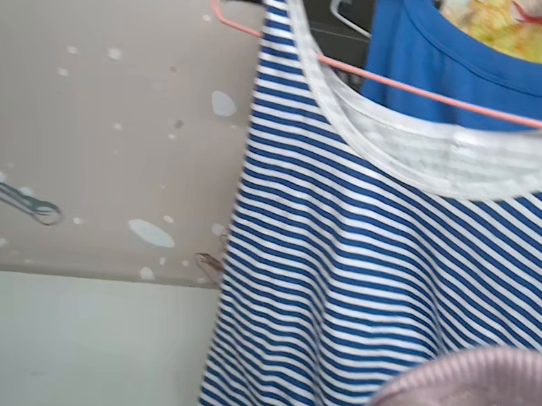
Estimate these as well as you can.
1. Which is the closer of the two, the surface at (332, 306) or the surface at (77, 375)?
The surface at (332, 306)
2. Now determine: the surface at (167, 86) or the surface at (105, 403), which is farther from the camera?
The surface at (167, 86)
3. What's the as-the-crow-flies distance from the surface at (395, 305) to the surface at (167, 86)?
40.3 cm
4. Find the distance between the surface at (211, 213) and the camera.
69.3 cm
5. Let me check the distance from the surface at (400, 259) to the surface at (105, 403).
34.9 cm
6. i need the depth for the surface at (400, 259)
34.8 cm
7. Could you estimate how far the surface at (395, 305) is from the camera?
36.1 cm
